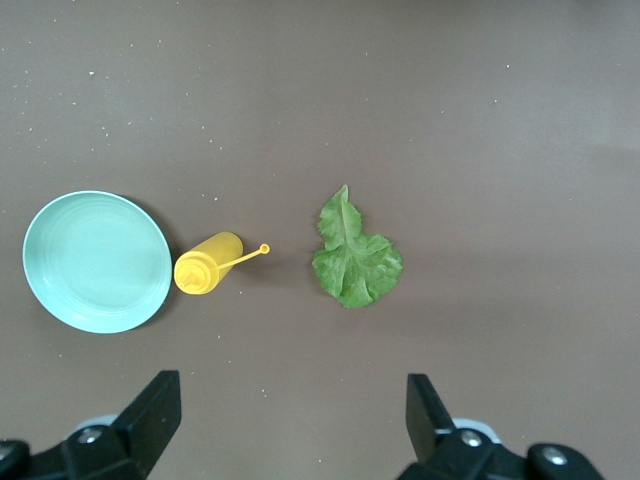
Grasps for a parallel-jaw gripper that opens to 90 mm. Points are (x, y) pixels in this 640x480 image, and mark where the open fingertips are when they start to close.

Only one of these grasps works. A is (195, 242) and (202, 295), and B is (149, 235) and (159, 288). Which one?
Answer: A

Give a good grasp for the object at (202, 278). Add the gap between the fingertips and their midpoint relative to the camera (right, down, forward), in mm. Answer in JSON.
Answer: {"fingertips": [[181, 244], [225, 290]], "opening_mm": 69, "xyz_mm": [-130, 28, 421]}

